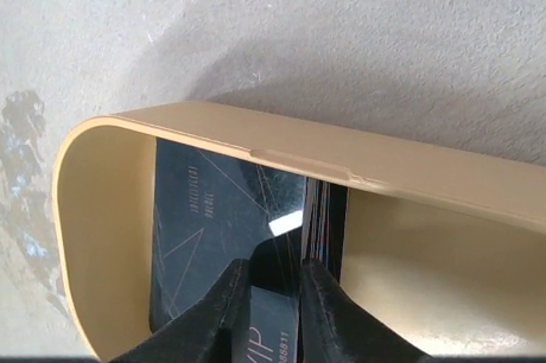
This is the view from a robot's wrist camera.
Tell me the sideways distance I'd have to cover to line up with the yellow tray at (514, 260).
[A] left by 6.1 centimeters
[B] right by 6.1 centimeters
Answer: B
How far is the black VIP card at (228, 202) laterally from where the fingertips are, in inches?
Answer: Left by 0.5 inches
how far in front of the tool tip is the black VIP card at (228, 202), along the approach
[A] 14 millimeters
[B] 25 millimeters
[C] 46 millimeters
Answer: A
